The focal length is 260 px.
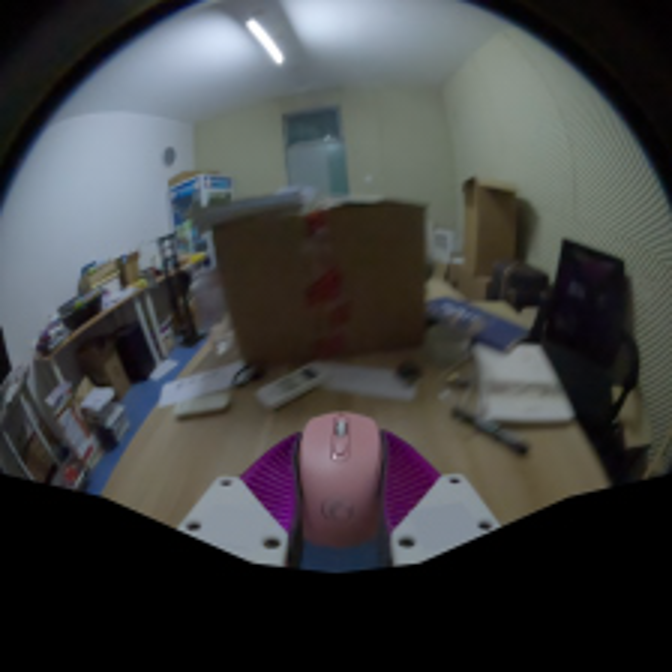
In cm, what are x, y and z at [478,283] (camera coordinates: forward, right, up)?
(189.6, 116.0, 42.3)

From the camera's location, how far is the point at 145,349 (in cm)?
184.2

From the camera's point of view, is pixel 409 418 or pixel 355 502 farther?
pixel 409 418

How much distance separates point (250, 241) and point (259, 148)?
150.18 inches

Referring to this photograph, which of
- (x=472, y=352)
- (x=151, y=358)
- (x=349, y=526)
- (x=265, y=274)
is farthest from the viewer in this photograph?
(x=151, y=358)

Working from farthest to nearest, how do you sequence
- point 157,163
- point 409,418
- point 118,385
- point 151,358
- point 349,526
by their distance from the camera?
point 157,163
point 151,358
point 118,385
point 409,418
point 349,526

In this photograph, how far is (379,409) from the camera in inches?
16.20

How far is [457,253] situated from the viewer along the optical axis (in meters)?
2.940

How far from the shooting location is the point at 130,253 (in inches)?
71.28

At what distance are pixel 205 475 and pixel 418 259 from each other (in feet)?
1.730

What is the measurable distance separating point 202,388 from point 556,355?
4.368ft

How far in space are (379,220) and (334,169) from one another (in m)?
3.433

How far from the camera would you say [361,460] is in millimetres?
117

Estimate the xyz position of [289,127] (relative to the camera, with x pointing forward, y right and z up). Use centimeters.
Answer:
(287.7, -68.6, 303.6)

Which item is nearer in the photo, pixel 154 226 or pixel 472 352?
pixel 472 352

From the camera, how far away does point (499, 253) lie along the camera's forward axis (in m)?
1.764

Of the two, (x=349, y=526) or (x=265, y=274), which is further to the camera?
(x=265, y=274)

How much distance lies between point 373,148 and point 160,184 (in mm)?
2979

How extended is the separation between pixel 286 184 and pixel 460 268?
2.674m

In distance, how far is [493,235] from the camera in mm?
1704

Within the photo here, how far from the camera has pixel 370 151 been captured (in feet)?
9.744

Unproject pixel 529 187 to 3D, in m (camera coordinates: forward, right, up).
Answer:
(1.390, 1.553, 1.189)

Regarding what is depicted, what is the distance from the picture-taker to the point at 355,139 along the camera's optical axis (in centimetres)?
290.3
